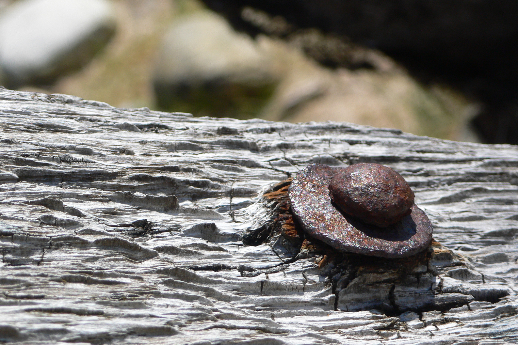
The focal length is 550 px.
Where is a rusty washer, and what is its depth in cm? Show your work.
Position in the image: (361, 212)
Endpoints: (290, 186), (431, 234)
Size in the image = √((431 - 290)² + (234 - 186)²) = 149 px
Actual size ≈ 5.4 cm
Depth = focal length · actual size / size in the image = 550 · 5.4 / 149 = 19.9 cm
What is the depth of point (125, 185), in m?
0.211
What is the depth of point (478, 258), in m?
0.226
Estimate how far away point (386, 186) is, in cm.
20.0
